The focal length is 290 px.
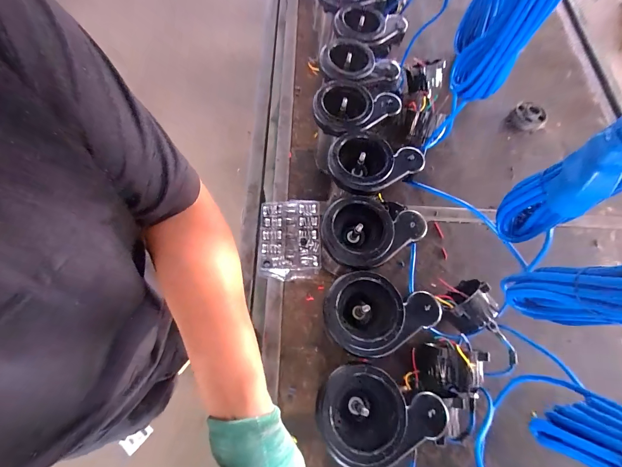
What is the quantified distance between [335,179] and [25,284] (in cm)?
42.3

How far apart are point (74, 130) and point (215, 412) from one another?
28.0 cm

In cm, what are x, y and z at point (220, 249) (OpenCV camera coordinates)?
(-10.4, 1.8, 32.9)

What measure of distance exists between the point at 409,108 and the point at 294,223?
15.63 inches

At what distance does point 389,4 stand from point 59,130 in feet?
3.10

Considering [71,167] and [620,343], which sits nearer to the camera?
[71,167]

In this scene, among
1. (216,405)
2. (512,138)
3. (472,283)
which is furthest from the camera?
(512,138)

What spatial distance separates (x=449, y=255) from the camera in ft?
2.15

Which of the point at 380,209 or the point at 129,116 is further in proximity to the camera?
the point at 380,209

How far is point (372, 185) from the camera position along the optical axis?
1.611 feet

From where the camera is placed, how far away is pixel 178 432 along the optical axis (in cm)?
114.0

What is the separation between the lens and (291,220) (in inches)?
25.16

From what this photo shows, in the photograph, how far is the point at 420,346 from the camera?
0.55 meters

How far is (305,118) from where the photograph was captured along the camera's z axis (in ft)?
2.50

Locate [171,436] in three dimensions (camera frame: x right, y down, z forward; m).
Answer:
(-0.544, 0.793, 1.130)

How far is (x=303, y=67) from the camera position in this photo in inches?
33.46

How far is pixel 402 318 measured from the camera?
0.41 metres

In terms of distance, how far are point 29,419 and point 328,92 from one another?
0.59m

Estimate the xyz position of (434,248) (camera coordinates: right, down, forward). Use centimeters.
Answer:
(28.5, 3.5, 66.3)

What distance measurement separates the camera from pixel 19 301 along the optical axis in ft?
0.60

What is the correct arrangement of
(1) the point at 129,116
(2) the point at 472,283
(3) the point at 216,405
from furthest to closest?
1. (2) the point at 472,283
2. (3) the point at 216,405
3. (1) the point at 129,116

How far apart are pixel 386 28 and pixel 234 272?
0.64 metres

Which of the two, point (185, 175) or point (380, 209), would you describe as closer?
point (185, 175)
